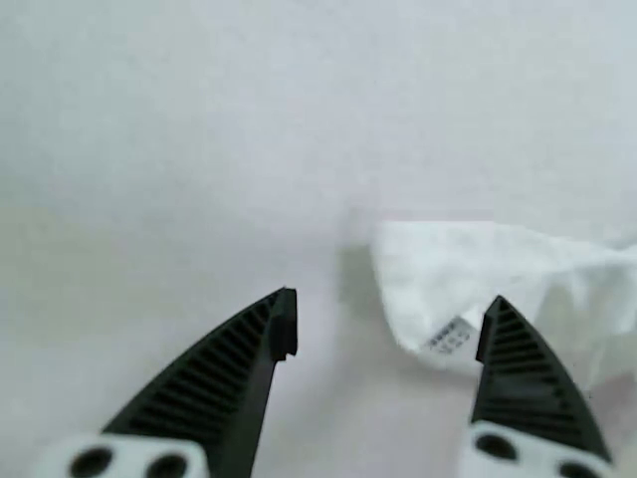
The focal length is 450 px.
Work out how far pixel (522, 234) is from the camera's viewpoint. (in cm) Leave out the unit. 16.5
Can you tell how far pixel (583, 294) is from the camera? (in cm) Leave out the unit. 16.6
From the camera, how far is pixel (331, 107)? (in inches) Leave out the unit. 6.2
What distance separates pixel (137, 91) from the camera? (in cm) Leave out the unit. 15.2
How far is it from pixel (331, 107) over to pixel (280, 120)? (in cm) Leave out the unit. 1.9
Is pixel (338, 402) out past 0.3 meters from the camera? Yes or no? No.
